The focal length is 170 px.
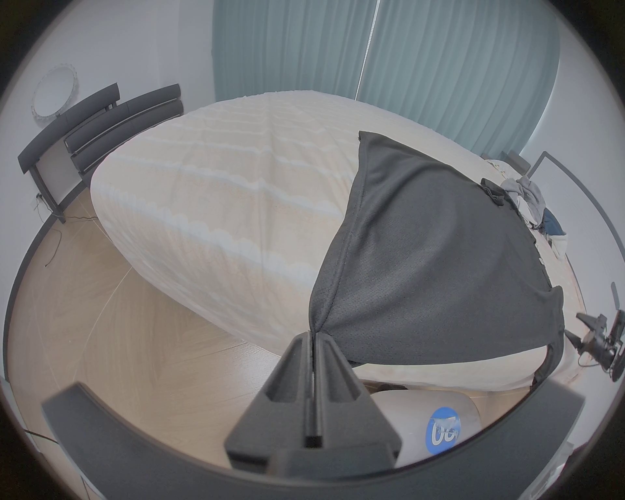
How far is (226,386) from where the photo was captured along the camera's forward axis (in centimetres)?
36.4

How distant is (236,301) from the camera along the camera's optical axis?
0.528 ft

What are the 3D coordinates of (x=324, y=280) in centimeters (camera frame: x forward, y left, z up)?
(12.0, -0.9, -2.1)

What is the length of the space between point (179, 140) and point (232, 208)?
261 millimetres

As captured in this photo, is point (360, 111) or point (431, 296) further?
point (360, 111)

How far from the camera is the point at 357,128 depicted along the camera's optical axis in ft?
1.267

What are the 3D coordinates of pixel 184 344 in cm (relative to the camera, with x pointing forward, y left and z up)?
(40.3, 39.1, -28.8)

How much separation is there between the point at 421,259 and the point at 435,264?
0.65 inches

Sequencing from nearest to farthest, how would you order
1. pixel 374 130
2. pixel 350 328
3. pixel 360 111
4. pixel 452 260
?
pixel 350 328
pixel 452 260
pixel 374 130
pixel 360 111

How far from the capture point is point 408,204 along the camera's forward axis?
6.76 inches

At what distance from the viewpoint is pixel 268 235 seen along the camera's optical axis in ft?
0.477

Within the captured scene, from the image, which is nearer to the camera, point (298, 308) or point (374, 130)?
point (298, 308)

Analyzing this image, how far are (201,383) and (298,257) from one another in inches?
20.77

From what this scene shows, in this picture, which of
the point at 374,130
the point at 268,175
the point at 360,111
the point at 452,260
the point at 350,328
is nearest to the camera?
the point at 350,328

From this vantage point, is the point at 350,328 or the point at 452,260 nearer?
the point at 350,328

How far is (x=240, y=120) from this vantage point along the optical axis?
1.069ft

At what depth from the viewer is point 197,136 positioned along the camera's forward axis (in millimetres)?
254

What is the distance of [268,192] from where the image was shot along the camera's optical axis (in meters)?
0.174

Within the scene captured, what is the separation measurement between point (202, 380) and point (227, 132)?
0.629 meters

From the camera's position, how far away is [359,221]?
0.152 m

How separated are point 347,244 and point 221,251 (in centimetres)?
10.9

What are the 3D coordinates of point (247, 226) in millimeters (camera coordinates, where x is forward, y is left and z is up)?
(148, 58, 22)

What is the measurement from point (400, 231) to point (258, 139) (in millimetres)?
267
